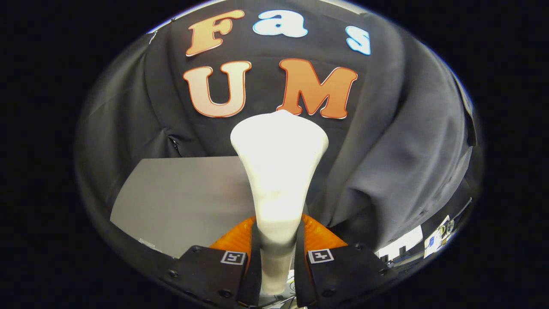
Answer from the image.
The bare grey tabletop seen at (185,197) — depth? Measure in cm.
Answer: approximately 23.0 centimeters
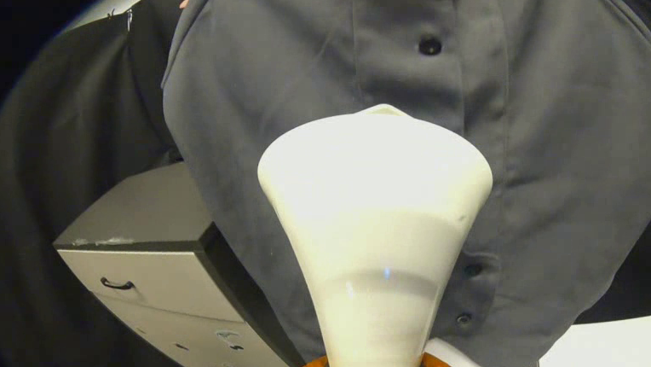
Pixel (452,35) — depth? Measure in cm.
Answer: approximately 15.5 centimeters
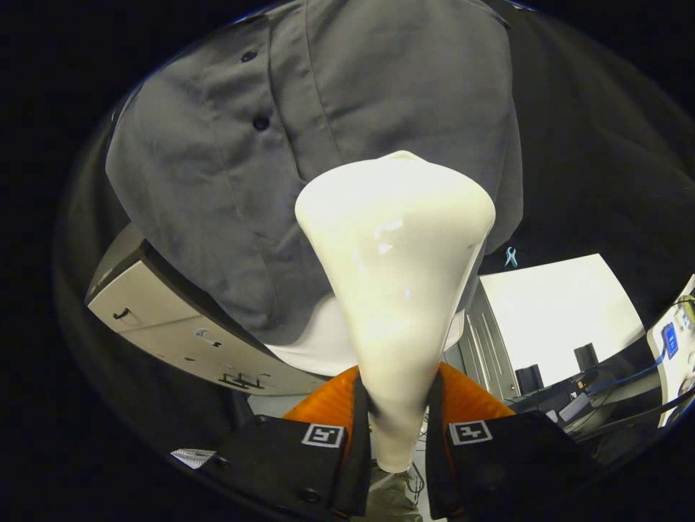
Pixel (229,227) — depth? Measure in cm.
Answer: approximately 21.8 centimeters
